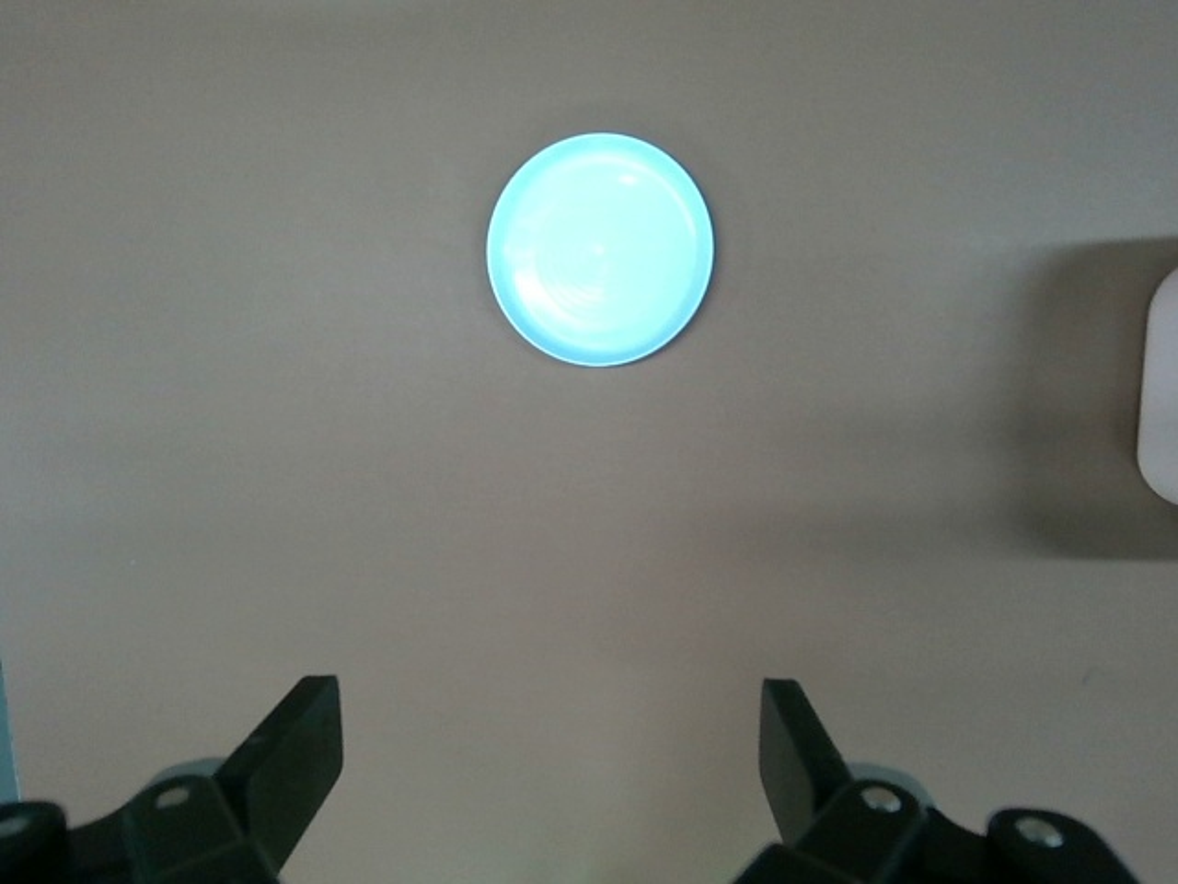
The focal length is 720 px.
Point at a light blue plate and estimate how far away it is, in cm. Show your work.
Location: (599, 238)
Endpoints: (600, 135), (600, 365)
Size in the image = 365 - 135 = 230 px
Actual size ≈ 18.5 cm
Depth = focal length * actual size / size in the image = 720 * 18.5 / 230 = 57.9 cm
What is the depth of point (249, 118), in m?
0.614
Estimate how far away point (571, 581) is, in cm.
64.1
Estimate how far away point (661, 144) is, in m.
0.581
